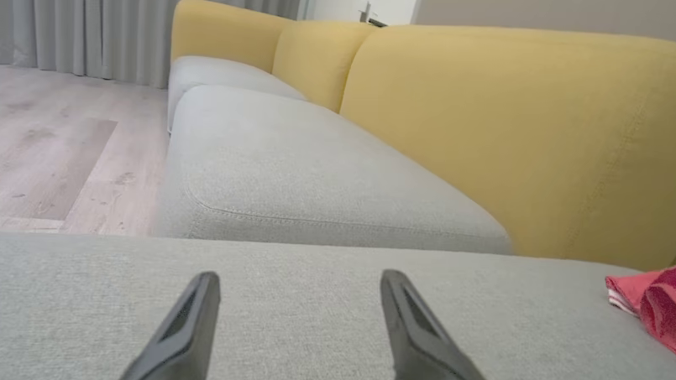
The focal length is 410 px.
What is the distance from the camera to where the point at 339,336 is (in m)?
0.24

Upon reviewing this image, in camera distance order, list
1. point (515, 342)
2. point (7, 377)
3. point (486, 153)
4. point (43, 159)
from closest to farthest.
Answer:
point (7, 377)
point (515, 342)
point (486, 153)
point (43, 159)

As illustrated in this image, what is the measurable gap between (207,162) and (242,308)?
42.2 centimetres

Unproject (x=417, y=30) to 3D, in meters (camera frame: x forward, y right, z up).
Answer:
(1.313, 0.231, 0.467)

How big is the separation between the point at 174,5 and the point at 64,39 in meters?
0.85

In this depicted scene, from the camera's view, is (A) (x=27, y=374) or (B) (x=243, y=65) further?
(B) (x=243, y=65)

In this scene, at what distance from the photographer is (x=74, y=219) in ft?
3.38

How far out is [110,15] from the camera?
3.04 m

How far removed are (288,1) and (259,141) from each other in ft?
10.02

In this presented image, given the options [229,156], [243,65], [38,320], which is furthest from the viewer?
[243,65]

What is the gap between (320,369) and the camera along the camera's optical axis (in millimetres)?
207

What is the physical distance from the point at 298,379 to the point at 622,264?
2.443ft

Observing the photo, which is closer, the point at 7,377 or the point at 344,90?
the point at 7,377

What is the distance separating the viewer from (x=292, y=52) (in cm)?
228.6

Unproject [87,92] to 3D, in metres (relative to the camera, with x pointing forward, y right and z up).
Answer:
(2.536, -1.580, 0.624)

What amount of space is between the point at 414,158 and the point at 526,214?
398 millimetres

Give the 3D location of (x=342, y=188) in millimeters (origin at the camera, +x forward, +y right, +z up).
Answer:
(622, 5, 2)

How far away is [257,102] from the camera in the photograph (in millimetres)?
1168

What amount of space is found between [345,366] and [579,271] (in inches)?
15.41

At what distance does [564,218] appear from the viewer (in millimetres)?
715

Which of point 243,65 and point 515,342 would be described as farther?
point 243,65

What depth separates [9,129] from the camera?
1569 mm

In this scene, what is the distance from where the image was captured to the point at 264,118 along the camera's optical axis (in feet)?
3.10
